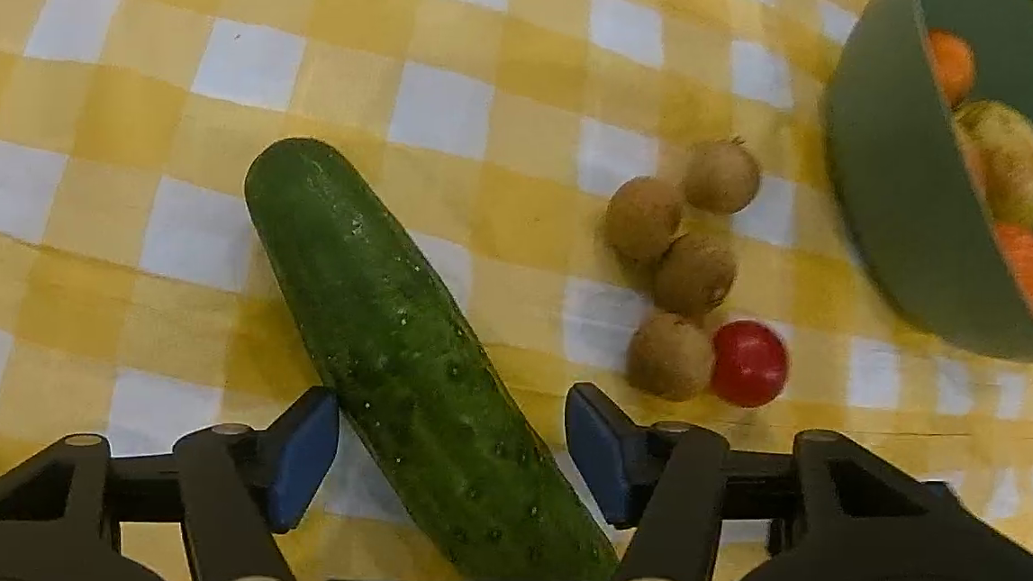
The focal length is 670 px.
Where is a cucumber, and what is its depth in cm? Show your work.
Pixel: (385, 335)
Edges: (350, 421), (477, 340)
Apparent size = sqrt((477 - 350)^2 + (421 - 340)^2) = 151 px
True size ≈ 3.5 cm
Depth = focal length * true size / apparent size = 670 * 3.5 / 151 = 15.5 cm
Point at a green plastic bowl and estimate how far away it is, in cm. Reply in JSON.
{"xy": [915, 217], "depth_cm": 19.3}
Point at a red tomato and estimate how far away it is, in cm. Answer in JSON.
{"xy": [750, 359], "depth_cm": 19.4}
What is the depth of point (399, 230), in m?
0.17
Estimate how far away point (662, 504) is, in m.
0.08
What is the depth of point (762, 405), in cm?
20.1
